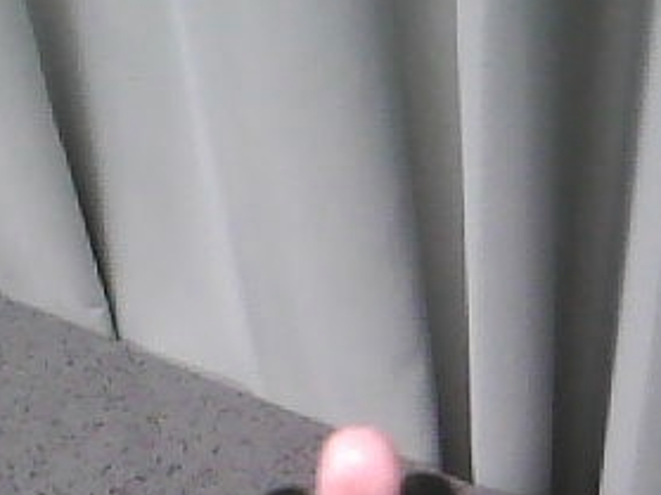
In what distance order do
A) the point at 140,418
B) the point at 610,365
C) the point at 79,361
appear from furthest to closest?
the point at 79,361, the point at 140,418, the point at 610,365

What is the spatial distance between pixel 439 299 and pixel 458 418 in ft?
0.199

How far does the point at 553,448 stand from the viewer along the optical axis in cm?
52.9

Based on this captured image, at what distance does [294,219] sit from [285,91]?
60 mm

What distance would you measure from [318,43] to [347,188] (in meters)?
0.063

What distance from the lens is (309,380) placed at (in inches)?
21.67

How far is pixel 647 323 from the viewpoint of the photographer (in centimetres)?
44.4

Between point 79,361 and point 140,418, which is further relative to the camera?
point 79,361

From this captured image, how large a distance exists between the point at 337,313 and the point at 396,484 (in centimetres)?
40.8

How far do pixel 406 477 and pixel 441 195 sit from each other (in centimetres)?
37.5

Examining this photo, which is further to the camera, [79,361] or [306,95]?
[79,361]

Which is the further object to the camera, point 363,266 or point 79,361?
point 79,361

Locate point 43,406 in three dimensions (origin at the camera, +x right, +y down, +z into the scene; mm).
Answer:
(-142, 79, 583)

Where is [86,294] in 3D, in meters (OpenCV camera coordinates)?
(-0.130, 0.025, 0.622)

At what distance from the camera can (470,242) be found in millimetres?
460

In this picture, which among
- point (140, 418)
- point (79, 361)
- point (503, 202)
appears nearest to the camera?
point (503, 202)

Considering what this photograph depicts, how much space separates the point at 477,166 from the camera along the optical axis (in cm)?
43.8

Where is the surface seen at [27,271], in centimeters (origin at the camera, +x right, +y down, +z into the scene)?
(-16.3, 1.3, 63.2)

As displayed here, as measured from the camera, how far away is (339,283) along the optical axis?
1.644ft

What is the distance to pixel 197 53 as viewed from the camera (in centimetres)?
47.6

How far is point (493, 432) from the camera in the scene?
0.511 meters

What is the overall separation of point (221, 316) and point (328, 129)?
0.485 feet

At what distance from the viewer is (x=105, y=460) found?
0.549 m
